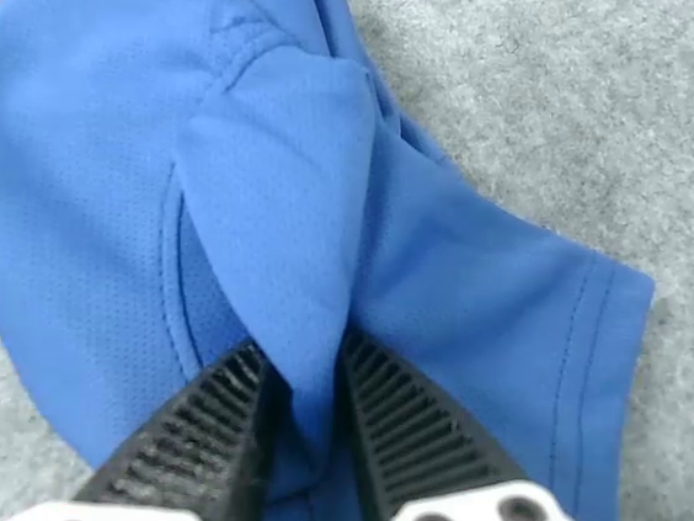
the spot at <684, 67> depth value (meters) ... 0.168
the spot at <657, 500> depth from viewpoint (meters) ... 0.133
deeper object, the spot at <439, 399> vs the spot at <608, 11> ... spot at <608, 11>
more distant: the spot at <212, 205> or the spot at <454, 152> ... spot at <454, 152>
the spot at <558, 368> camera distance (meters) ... 0.134
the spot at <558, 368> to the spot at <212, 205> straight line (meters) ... 0.089
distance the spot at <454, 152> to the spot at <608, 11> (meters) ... 0.070
